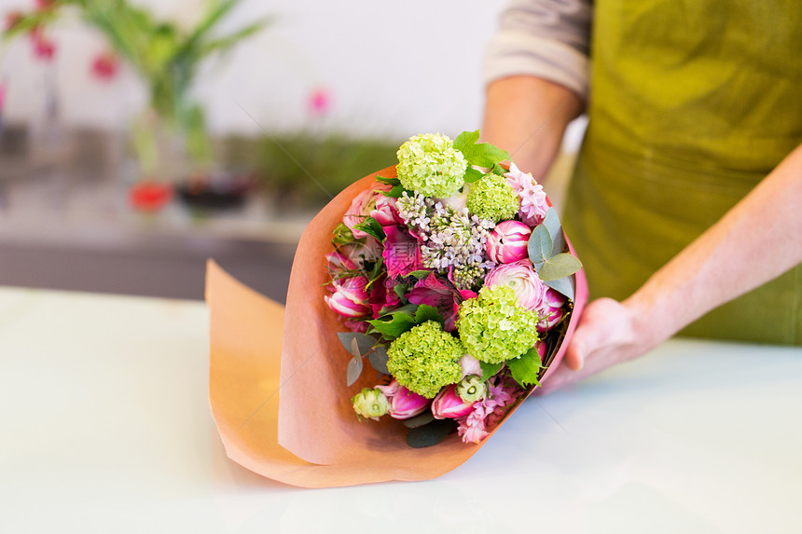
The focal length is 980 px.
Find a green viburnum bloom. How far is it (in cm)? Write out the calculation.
Pixel: (496, 325)
Endpoints: (460, 307), (533, 344)
Size in the image = sqrt((533 - 460)**2 + (344 - 307)**2) = 82 px
Actual size ~ 7.7 cm
Depth = focal length * actual size / size in the image = 980 * 7.7 / 82 = 92.0 cm
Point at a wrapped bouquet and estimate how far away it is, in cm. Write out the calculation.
Pixel: (396, 322)
Endpoints: (231, 457), (547, 202)
Size in the image = sqrt((547 - 231)**2 + (457 - 202)**2) = 406 px
Actual size ~ 40.0 cm
Depth = focal length * actual size / size in the image = 980 * 40.0 / 406 = 96.6 cm
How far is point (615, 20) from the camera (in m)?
1.398
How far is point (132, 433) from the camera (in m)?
1.015
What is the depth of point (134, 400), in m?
1.086
